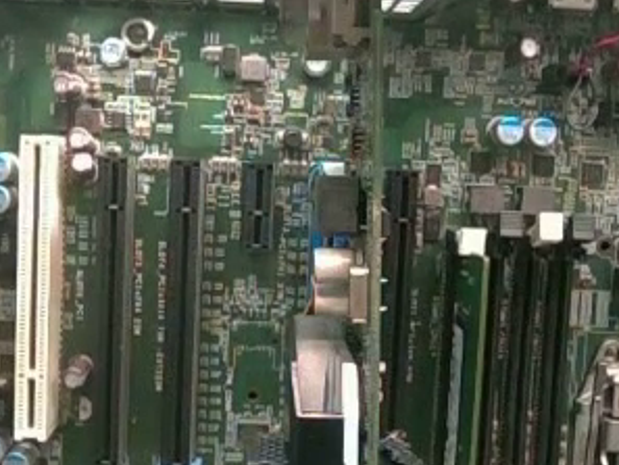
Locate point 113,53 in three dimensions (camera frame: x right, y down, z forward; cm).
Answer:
(-5.6, -5.2, 23.3)

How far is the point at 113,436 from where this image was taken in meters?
0.243

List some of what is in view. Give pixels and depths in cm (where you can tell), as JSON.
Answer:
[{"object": "green board", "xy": [232, 136], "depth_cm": 23.8}, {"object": "thin gpu", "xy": [322, 451]}]

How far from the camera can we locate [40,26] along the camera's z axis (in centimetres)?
23.2

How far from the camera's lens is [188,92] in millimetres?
236

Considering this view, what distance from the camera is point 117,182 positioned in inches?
9.15

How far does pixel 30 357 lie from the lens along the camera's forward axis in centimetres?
22.9

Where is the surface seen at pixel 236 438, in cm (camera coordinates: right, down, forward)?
(-2.2, 6.1, 24.6)

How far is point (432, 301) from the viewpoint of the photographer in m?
0.244

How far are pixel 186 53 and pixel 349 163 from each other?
0.187 feet

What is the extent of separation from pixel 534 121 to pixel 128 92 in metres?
0.117

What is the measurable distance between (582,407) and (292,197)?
4.19 inches

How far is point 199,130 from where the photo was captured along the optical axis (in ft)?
0.779

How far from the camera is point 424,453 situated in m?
0.246

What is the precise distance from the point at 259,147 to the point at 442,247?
0.201 ft
